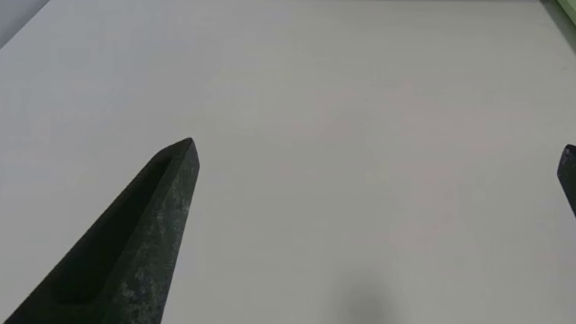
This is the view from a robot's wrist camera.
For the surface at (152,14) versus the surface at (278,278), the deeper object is the surface at (152,14).
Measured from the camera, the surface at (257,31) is 37.8 cm away.
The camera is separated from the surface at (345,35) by 36.6 cm.
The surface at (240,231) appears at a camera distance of 23.1 cm.
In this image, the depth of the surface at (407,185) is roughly 24.5 cm.
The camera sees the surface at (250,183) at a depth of 25.5 cm.
